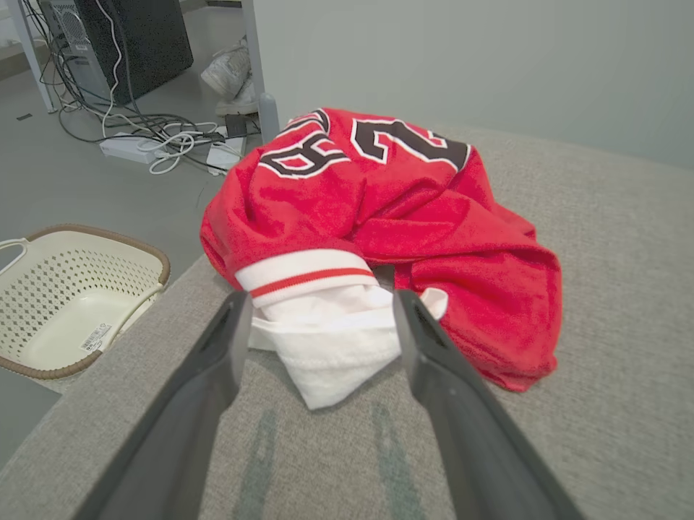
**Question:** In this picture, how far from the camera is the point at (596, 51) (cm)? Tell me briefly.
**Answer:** 49.1 centimetres, roughly.

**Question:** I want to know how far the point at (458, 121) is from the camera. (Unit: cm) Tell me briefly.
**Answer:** About 62.8 centimetres from the camera.

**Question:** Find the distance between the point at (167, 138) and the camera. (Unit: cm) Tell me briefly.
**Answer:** Roughly 109.4 centimetres from the viewpoint.

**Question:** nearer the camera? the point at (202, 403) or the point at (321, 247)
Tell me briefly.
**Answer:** The point at (202, 403) is closest.

